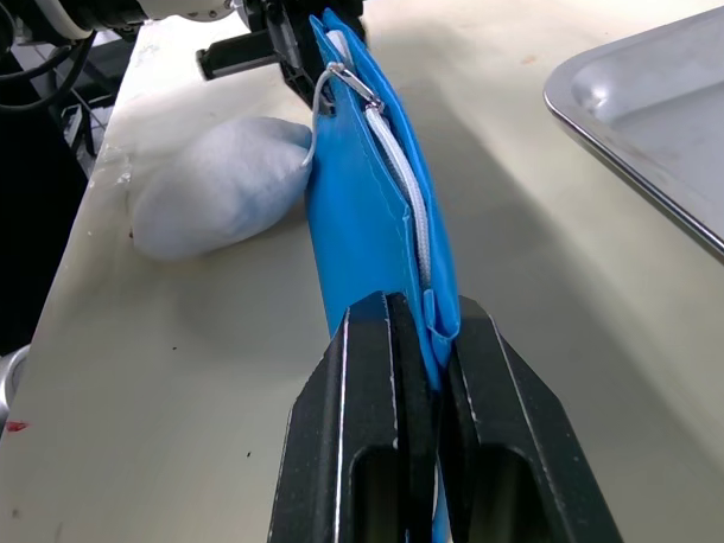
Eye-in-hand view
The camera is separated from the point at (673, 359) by 15.1 centimeters.
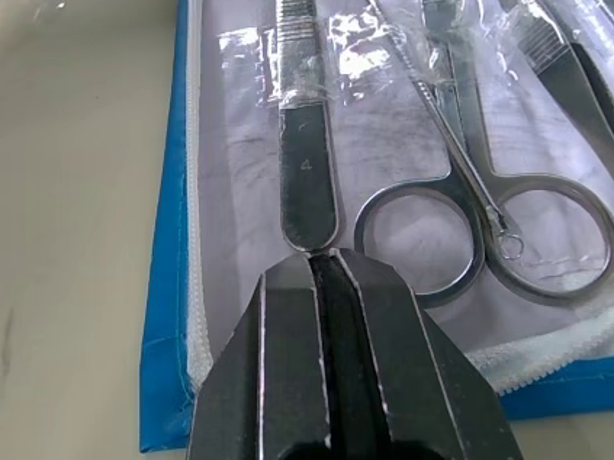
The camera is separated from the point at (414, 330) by 7.0 centimeters.
